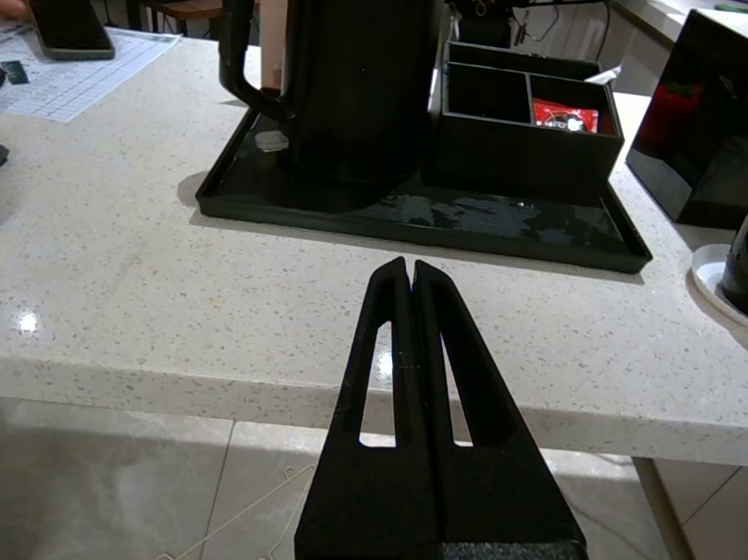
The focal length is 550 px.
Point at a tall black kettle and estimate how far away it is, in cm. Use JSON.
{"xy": [360, 42], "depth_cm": 40.8}
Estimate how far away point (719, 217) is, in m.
0.499
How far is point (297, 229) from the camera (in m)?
0.421
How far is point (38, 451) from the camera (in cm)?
123.5
